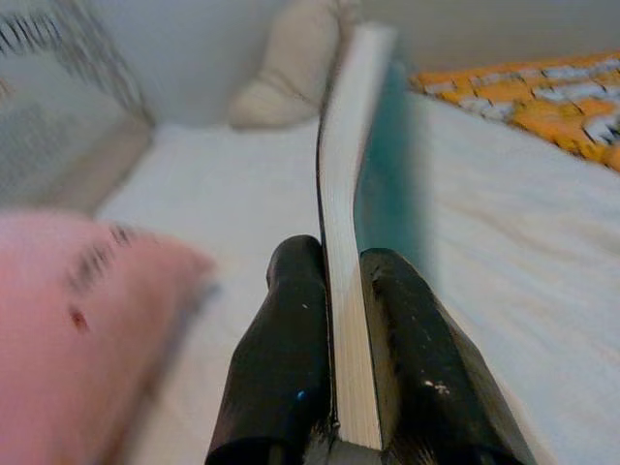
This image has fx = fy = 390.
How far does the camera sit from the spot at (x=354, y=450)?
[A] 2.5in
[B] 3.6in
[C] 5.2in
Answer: [A]
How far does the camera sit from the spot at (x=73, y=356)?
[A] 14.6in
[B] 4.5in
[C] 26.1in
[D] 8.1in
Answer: [D]
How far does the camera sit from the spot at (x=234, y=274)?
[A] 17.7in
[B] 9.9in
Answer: [A]
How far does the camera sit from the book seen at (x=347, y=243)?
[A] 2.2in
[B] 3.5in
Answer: [B]
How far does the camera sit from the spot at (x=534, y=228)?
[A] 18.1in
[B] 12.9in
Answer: [A]
